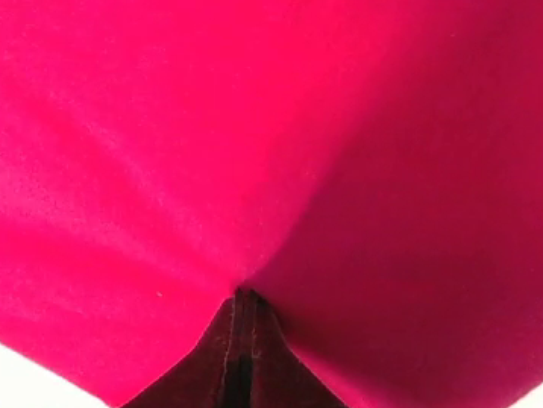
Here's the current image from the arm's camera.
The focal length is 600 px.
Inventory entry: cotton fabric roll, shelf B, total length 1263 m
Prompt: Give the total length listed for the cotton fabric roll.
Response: The listed total length is 1263 m.

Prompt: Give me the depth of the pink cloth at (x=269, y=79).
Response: 0.124 meters

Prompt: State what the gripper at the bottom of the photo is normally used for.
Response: A gripper is normally used for grasping and holding objects.

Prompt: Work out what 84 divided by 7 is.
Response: 84 divided by 7 is 12.

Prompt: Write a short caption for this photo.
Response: A gripper meets a bright pink cloth in close-up.

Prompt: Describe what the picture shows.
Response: A bright pink cloth fills most of the view, with its right side in shadow, dark gripper fingers at the bottom, and white areas in the lower corners.

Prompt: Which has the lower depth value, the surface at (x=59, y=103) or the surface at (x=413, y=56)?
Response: the surface at (x=413, y=56)

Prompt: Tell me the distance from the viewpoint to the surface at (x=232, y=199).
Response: 0.137 meters

